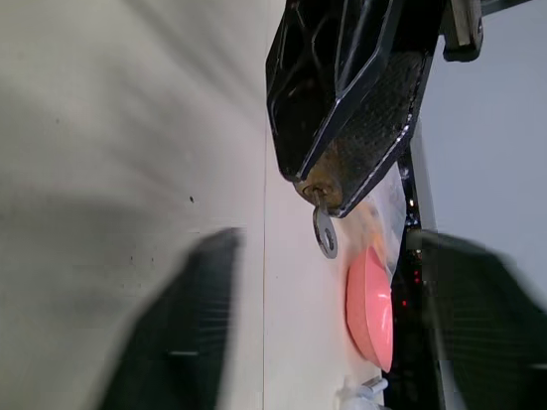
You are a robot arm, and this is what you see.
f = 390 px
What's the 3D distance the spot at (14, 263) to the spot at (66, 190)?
1 inch.
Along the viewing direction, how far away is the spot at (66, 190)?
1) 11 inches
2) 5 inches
2
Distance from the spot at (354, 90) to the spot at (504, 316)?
2 inches.
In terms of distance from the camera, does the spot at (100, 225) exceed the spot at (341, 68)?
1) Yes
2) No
1
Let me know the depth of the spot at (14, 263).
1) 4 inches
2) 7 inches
1
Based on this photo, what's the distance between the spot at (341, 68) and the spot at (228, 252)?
2 inches.
